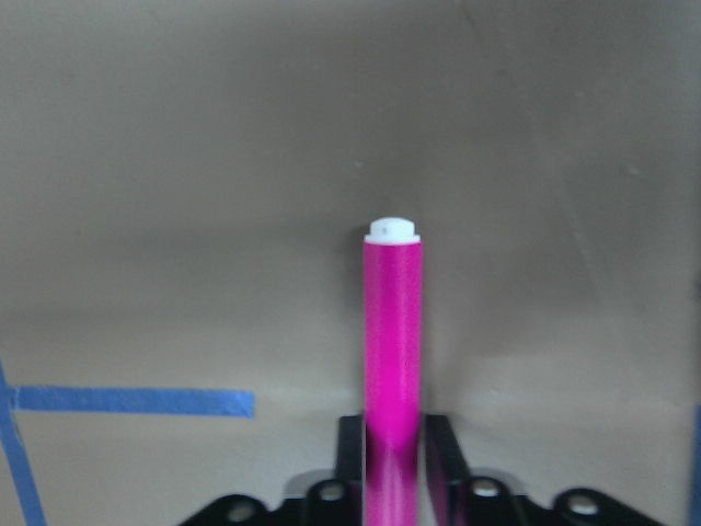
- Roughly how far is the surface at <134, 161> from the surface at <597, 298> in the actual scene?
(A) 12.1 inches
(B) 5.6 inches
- B
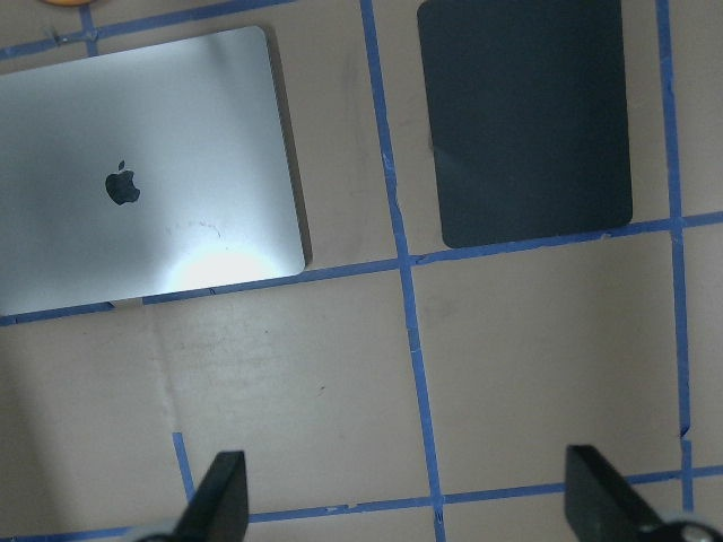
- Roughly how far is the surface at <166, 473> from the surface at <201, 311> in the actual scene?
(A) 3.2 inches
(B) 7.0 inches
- B
